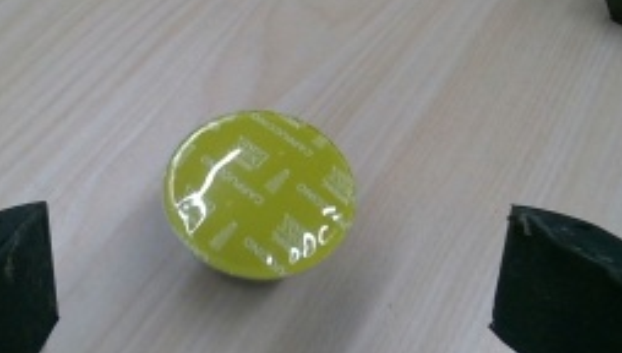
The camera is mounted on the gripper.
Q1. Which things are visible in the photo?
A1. A yellow-green cappuccino capsule, a pale wood-grain surface, two dark gripper fingers and part of a black object in the top right corner are visible.

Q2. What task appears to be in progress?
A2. The gripper appears to be positioned to pick up the cappuccino capsule, although this cannot be confirmed from a single photo.

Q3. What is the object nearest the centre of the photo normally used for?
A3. It is normally used to prepare a cappuccino in a capsule coffee machine.

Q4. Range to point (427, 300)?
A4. About 17.6 cm.

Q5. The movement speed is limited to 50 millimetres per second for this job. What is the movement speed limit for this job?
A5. 50 millimetres per second.

